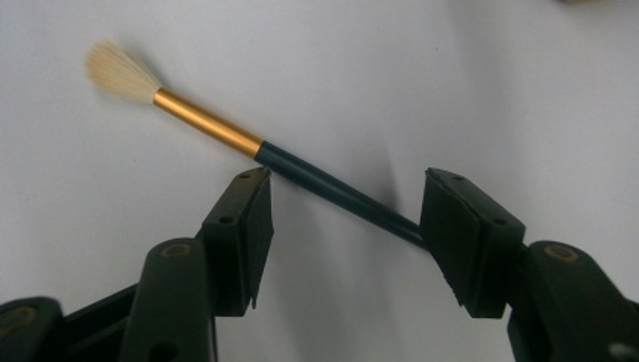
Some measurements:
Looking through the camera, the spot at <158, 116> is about 11 centimetres away.
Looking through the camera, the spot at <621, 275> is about 13 centimetres away.
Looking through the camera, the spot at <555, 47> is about 12 centimetres away.
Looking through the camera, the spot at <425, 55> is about 11 centimetres away.
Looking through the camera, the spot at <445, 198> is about 9 centimetres away.
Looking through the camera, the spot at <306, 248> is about 12 centimetres away.
